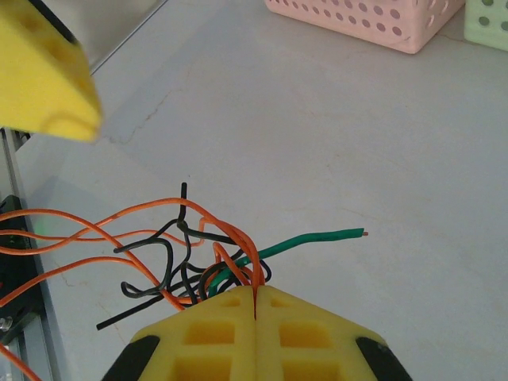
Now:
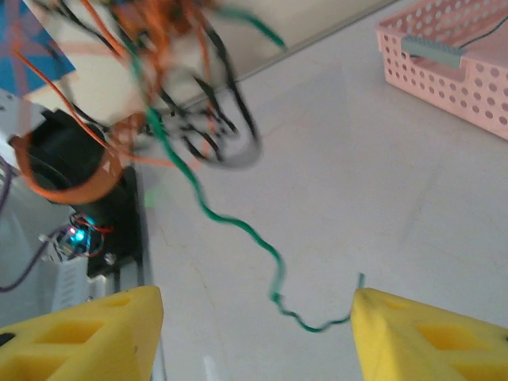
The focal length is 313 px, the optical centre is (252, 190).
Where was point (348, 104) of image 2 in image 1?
[234, 50]
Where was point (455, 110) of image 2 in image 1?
[346, 29]
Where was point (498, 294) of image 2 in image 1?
[425, 252]
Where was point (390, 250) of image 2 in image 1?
[305, 228]
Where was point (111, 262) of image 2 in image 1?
[5, 328]
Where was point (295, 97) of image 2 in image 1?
[176, 56]
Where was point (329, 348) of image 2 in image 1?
hidden
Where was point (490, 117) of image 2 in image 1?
[383, 29]
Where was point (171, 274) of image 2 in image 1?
[77, 322]
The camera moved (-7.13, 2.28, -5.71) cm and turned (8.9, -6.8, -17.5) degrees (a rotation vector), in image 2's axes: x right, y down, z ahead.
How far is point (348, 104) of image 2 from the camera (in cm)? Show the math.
Match in image 1: (234, 50)
Lens distortion: small
With the camera's turn undone = (234, 50) rotated by (-8.9, 6.8, 17.5) degrees = (304, 110)
Shift in x = 304 - 348 = -44 px
Pixels from centre = 304 - 252 = 52 px
Depth = (focal length × move right - pixels from centre × move ahead) / shift = (313 × (-7.13) - 52 × (-5.71)) / (-44) = (-2231.69 - (-296.92)) / (-44) = -1934.77 / (-44) = 44.0 cm
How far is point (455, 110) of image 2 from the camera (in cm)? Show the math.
Match in image 1: (346, 29)
Lens distortion: small
With the camera's turn undone = (346, 29) rotated by (-8.9, 6.8, 17.5) degrees = (418, 119)
Shift in x = 418 - 455 = -37 px
Pixels from centre = 418 - 252 = 166 px
Depth = (focal length × move right - pixels from centre × move ahead) / shift = (313 × (-7.13) - 166 × (-5.71)) / (-37) = (-2231.69 - (-947.86)) / (-37) = -1283.83 / (-37) = 34.7 cm
